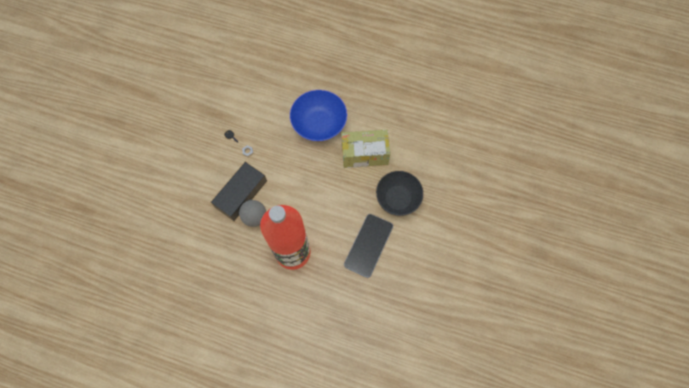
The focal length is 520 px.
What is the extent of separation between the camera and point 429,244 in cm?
129.4

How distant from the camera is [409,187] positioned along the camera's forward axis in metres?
1.336

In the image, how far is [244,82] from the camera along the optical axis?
1456 mm

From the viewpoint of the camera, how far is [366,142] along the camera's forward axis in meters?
1.311

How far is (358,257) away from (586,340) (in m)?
0.562

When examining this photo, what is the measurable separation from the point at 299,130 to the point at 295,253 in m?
0.383

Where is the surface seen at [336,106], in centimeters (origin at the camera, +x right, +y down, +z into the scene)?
(-2.1, -23.6, 140.3)

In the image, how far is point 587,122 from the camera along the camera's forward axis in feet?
4.617

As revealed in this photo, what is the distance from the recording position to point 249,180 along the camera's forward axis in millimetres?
1307

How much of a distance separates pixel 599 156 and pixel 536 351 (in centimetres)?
54.3

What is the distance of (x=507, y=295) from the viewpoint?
1.250m

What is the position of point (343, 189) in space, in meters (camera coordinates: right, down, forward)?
(-0.002, -0.011, 1.345)

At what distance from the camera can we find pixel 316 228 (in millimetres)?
1310

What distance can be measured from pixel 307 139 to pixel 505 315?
0.666m

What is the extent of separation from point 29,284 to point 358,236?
31.68 inches

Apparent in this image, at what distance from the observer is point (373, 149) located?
4.279 feet

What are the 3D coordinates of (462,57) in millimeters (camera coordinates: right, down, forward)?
(337, -388, 1480)

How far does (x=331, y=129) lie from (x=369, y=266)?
15.16 inches
